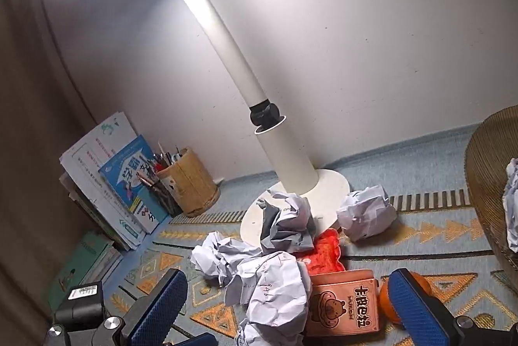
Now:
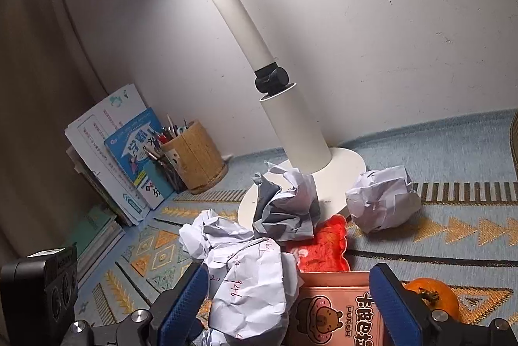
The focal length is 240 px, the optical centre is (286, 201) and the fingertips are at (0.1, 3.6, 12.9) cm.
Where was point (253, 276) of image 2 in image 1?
[279, 279]
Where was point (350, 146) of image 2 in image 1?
[333, 167]
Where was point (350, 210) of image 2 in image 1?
[340, 224]
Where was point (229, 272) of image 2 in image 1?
[260, 279]
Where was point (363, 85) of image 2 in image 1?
[343, 113]
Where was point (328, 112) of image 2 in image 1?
[312, 137]
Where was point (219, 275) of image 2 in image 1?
[250, 282]
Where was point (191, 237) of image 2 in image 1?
[204, 257]
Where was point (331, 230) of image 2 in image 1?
[326, 241]
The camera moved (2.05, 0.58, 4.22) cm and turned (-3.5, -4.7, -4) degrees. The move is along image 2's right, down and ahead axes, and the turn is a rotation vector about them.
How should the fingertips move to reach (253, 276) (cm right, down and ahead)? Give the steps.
Match in image 1: (279, 279)
Lens distortion: small
Without the rotation = (279, 279) rotated by (3.5, 4.7, 4) degrees = (294, 263)
Disparity in x = 294 - 253 = 41 px
Pixels from centre = 294 - 286 = 8 px
Depth = (focal length * move right - pixels from centre * move ahead) / disparity = (240 * 2.05 - 8 * 4.22) / 41 = (492 - 33.76) / 41 = 458.24 / 41 = 11.2 cm
Right of the camera ≈ -1.6 cm
Down from the camera ≈ 3.7 cm
From the fingertips = (right, down, depth) - fingertips = (-1.6, 3.7, 11.2) - (0.1, 3.6, 12.9) = (-1.7, 0.1, -1.7) cm
Between the fingers? yes
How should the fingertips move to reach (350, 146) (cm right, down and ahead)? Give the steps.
Match in image 1: (333, 167)
Lens distortion: small
Without the rotation = (333, 167) rotated by (3.5, 4.7, 4) degrees = (357, 155)
Disparity in y = 155 - 146 = 9 px, too small to triangulate
Depth by eye ≈ 30.7 cm
Right of the camera ≈ 8.6 cm
Down from the camera ≈ -7.3 cm
From the fingertips = (right, down, depth) - fingertips = (8.6, -7.3, 30.7) - (0.1, 3.6, 12.9) = (8.5, -10.9, 17.8) cm
Between the fingers? no
